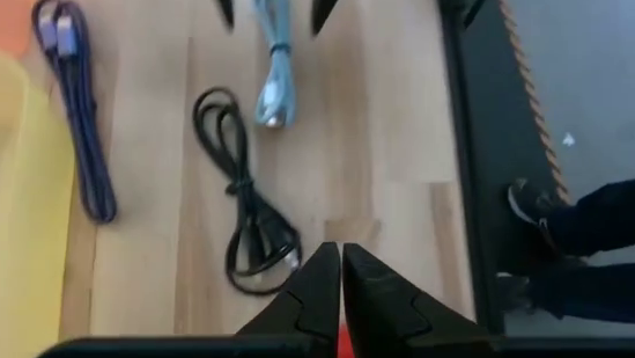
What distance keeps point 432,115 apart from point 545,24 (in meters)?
1.53

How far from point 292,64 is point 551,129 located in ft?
4.54

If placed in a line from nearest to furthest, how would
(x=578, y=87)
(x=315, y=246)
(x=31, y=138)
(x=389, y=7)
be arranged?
(x=31, y=138) → (x=315, y=246) → (x=389, y=7) → (x=578, y=87)

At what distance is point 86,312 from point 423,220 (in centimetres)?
21.0

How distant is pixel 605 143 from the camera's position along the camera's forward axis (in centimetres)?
137.7

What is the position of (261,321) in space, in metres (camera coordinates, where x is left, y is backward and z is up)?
(0.009, -0.062, -0.024)

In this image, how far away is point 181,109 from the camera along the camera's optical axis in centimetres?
23.6

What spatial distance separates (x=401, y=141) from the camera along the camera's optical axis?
26.2cm

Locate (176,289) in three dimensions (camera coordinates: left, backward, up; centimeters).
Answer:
(8.1, -21.1, -6.3)

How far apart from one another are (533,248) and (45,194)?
1.32 metres

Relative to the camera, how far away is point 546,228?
114.9cm

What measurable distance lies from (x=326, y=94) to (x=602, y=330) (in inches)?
49.71

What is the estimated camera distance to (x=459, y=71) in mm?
285

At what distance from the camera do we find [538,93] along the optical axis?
1.38 metres

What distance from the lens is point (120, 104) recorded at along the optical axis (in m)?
0.23

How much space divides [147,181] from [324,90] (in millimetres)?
129

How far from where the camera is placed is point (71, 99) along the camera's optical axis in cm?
21.9

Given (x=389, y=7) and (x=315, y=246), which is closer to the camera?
(x=315, y=246)

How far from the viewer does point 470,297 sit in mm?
243

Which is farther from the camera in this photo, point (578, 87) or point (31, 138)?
point (578, 87)

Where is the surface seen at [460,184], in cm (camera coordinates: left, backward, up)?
(-9.9, -26.2, -0.4)

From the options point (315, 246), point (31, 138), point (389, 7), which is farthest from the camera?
point (389, 7)

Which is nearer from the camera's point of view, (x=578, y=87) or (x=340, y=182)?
(x=340, y=182)
